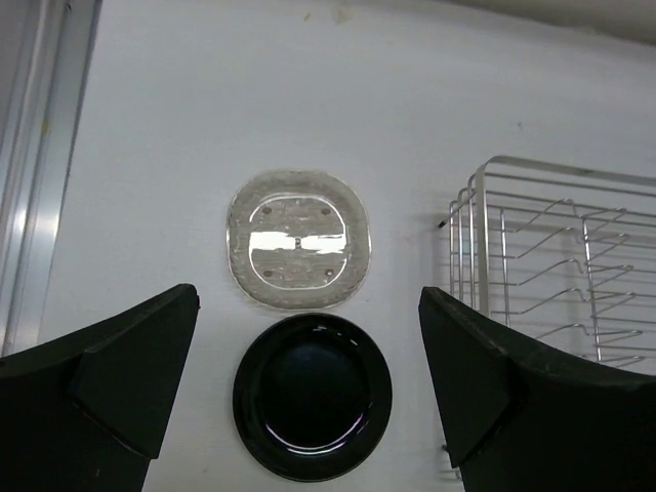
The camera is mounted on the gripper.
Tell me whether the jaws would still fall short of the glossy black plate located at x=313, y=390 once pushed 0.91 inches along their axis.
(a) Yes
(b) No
a
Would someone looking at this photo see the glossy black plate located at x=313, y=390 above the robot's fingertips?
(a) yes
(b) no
b
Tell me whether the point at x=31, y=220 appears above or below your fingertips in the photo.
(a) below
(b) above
b
